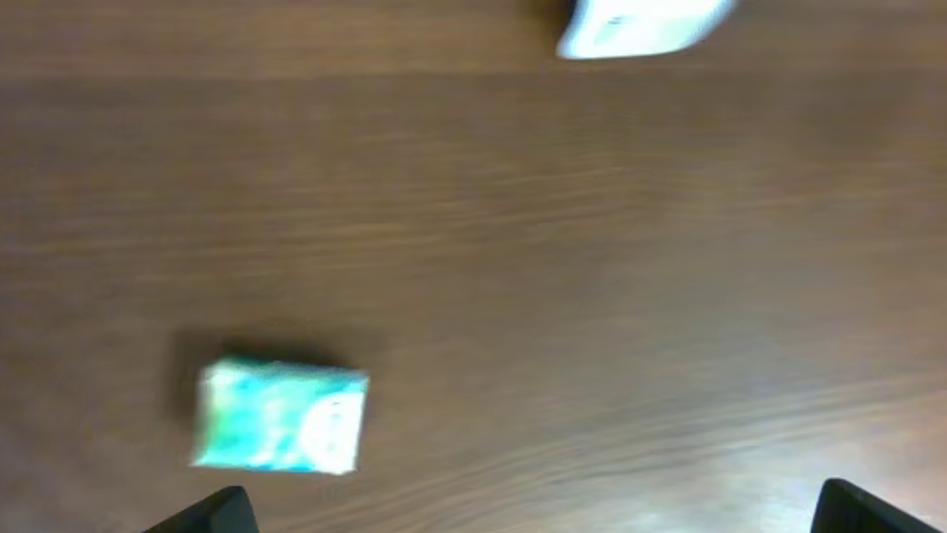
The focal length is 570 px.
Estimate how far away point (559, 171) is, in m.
0.352
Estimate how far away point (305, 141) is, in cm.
30.6
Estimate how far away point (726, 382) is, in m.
0.408
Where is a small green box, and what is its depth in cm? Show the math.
Position in the image: (281, 410)
Endpoints: (276, 469), (286, 365)
Size in pixels = sqrt((286 - 276)^2 + (469 - 365)^2) = 104 px
Actual size ≈ 5.4 cm
Depth = focal length * actual size / size in pixels = 570 * 5.4 / 104 = 29.6 cm
